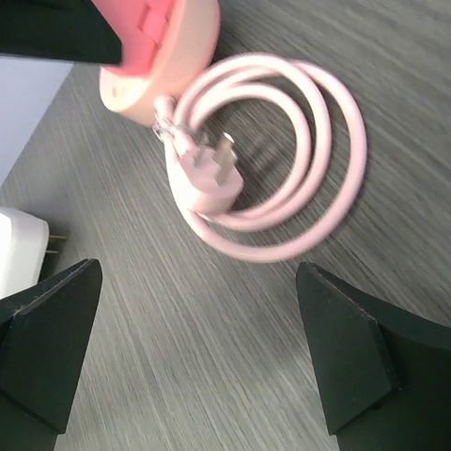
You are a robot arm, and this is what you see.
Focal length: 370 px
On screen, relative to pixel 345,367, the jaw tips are higher.
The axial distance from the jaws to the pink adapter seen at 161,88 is 0.13 metres.
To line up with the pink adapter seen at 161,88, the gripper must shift left.
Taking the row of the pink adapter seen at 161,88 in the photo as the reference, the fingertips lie below it.
